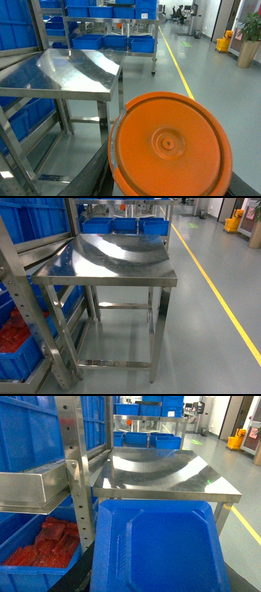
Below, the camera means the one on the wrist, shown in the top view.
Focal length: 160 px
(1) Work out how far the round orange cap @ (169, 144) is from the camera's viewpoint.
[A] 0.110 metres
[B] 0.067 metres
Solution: B
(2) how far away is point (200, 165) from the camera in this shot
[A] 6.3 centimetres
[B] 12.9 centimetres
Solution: A
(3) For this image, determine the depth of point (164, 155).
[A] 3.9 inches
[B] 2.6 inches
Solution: B
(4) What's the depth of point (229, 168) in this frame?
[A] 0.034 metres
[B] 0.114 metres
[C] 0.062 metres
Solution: C
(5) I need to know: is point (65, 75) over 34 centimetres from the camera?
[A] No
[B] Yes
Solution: B
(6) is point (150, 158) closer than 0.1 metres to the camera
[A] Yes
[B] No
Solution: A
